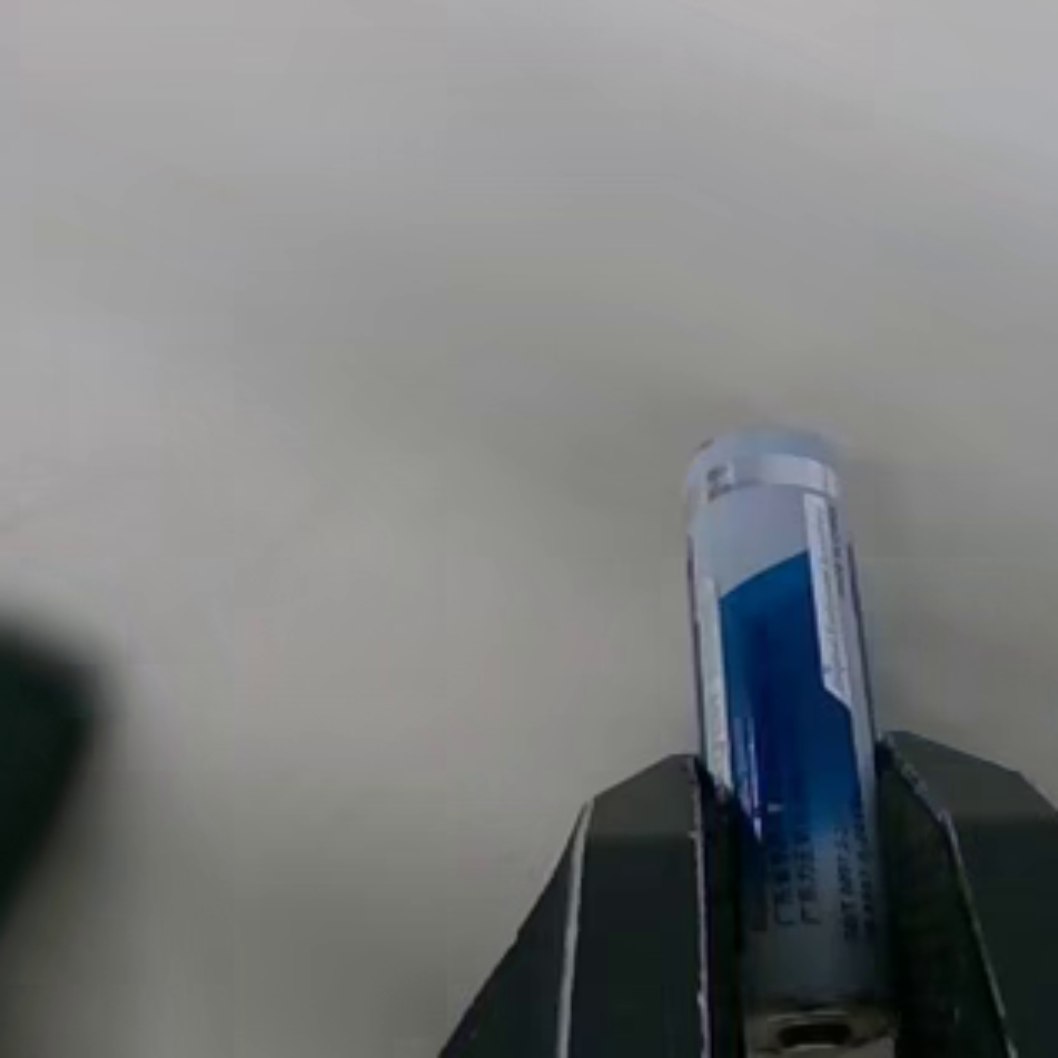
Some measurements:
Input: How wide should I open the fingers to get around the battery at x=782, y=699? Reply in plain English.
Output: The battery at x=782, y=699 measures 12 millimetres across.
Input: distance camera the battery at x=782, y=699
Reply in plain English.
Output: The camera is separated from the battery at x=782, y=699 by 94 millimetres.
